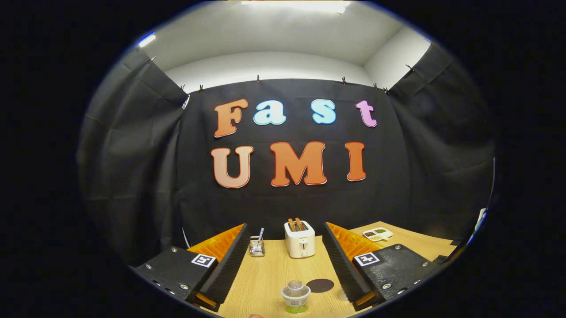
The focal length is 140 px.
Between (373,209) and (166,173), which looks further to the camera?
(373,209)

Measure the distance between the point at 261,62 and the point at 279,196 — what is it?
163.1 cm

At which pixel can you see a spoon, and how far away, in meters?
[261,234], 0.605 meters

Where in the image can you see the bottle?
(295, 296)

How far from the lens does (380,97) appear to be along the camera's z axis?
109.7 centimetres

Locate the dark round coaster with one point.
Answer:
(320, 285)

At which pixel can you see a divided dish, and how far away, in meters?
(378, 234), 0.588 meters

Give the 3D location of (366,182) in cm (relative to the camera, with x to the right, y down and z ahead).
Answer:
(56.0, 14.5, 90.6)

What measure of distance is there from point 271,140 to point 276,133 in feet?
0.206

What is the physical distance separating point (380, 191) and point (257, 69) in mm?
1759

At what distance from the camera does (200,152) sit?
84.9 cm

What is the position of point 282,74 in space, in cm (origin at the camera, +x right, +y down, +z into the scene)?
(-4.1, -105.5, 121.1)

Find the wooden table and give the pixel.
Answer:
[265,282]

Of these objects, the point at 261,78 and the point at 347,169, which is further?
the point at 261,78

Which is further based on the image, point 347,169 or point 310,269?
point 347,169

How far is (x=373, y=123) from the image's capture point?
1012 mm

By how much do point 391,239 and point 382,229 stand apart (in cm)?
12.1

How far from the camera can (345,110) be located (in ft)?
3.288

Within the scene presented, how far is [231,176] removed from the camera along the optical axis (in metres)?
0.842

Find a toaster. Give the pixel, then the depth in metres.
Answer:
(299, 239), 0.510 metres

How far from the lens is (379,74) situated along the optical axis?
50.02 inches

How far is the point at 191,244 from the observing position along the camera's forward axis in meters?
0.682

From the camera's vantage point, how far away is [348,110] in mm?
1007
